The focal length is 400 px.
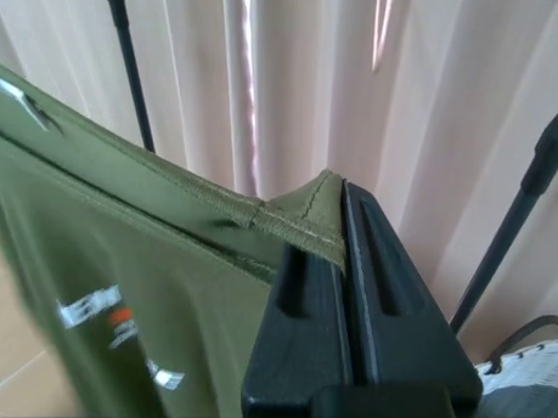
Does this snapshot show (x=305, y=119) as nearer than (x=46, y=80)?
Yes

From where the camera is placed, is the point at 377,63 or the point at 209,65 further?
the point at 209,65

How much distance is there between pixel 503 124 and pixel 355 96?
0.253m

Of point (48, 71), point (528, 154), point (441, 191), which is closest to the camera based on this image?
point (528, 154)

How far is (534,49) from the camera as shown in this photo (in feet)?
1.608

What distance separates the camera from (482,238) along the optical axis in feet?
2.327

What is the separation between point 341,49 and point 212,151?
53.0 cm

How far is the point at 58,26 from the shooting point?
1.093m

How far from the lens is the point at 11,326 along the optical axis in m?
1.140

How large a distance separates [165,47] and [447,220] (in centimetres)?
70.7

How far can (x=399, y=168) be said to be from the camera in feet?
2.364

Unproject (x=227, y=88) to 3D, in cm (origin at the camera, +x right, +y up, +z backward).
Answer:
(-11.4, 27.9, -92.5)

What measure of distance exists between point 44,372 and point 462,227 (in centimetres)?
106.9

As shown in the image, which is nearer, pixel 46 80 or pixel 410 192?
pixel 410 192

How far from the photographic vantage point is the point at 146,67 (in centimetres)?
94.8

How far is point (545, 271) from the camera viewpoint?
26.26 inches

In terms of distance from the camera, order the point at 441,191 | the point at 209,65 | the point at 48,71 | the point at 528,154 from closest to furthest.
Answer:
the point at 528,154 → the point at 441,191 → the point at 209,65 → the point at 48,71

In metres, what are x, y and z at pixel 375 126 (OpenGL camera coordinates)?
(0.180, 0.152, -0.723)

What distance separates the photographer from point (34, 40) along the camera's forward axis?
1.207m

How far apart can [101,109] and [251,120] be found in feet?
2.070

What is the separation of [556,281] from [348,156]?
0.446 m

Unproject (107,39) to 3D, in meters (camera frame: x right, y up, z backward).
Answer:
(-0.421, 0.420, -1.005)

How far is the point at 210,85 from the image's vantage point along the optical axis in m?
0.936
